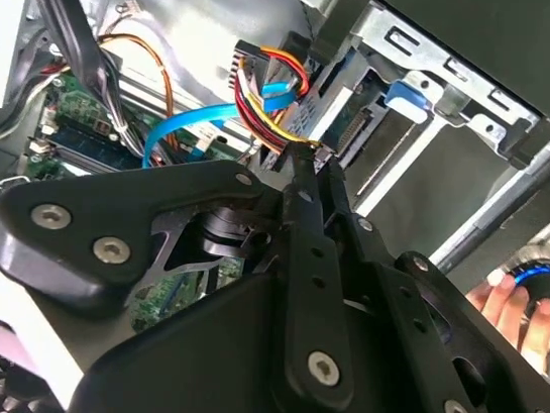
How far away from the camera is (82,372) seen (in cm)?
6.0

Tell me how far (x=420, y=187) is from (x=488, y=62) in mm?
132

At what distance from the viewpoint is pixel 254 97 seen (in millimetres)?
165

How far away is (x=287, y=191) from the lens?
0.396 ft

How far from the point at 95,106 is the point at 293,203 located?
241 millimetres

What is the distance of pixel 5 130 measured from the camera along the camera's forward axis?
0.986ft

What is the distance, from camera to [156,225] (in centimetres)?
8.7

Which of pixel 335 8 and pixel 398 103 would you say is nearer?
pixel 335 8

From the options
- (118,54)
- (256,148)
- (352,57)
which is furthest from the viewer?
(118,54)

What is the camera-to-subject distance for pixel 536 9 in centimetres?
12.0

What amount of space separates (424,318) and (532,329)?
0.366m

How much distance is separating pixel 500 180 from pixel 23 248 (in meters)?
0.178

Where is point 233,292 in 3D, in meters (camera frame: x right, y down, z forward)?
(-0.008, 0.017, 0.079)

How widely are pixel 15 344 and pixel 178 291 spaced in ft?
1.109

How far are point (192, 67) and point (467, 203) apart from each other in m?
0.213

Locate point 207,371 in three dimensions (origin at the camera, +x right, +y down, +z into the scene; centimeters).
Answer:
(-1.0, 2.5, 6.2)

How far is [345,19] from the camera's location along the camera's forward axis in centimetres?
12.6

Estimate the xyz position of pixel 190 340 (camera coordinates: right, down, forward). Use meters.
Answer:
(-0.014, 0.022, 0.066)

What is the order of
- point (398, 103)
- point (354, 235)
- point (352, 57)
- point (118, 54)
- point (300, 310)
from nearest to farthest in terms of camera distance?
point (300, 310) → point (354, 235) → point (398, 103) → point (352, 57) → point (118, 54)

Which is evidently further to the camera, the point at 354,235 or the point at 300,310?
the point at 354,235

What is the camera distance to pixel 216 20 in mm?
279

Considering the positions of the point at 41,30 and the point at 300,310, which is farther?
the point at 41,30

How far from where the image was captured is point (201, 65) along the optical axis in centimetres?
29.6
